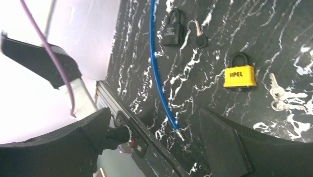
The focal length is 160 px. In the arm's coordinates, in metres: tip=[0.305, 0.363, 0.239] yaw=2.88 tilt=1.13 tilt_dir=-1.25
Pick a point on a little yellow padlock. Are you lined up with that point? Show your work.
Little yellow padlock: pixel (239, 75)
Where the gripper would land if lowered vertically: (240, 97)
Offset right in the picture ≈ 0.009 m
Offset up in the picture ≈ 0.039 m
Picture right, in the arm's axes = (cos(yaw), sin(yaw)) = (cos(2.88), sin(2.88)) = (-0.966, 0.259)
Picture up, in the arm's axes = (-sin(yaw), cos(yaw)) = (-0.259, -0.966)
Move = offset right * picture right + offset up * picture up = 0.009 * (-0.966, 0.259) + 0.039 * (-0.259, -0.966) = (-0.019, -0.035) m
New position = tip + move = (0.305, 0.363) + (-0.019, -0.035) = (0.286, 0.328) m
Distance to move = sqrt((-0.019)^2 + (-0.035)^2) = 0.040 m
Lined up (within 0.02 m)? 0.040 >= 0.02, so no
